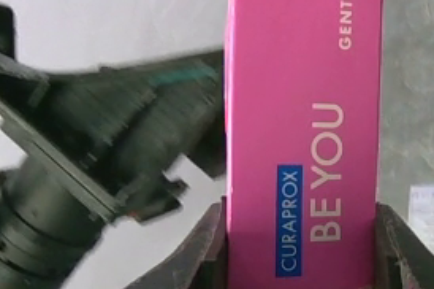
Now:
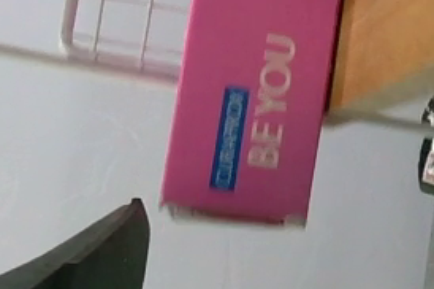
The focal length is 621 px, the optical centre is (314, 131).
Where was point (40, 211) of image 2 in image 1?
out of view
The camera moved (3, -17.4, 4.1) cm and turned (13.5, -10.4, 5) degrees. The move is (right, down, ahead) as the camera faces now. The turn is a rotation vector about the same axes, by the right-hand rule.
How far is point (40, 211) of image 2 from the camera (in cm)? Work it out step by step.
Same point in image 1: out of view, so can't triangulate
Estimated depth ≈ 66.4 cm
